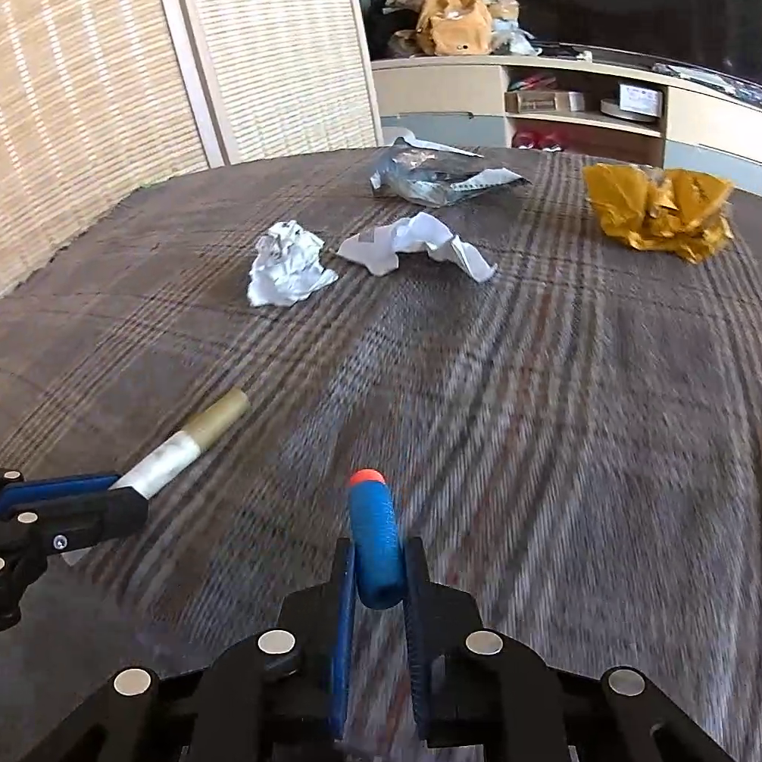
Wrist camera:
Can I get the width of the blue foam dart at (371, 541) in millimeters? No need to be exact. ~13 mm
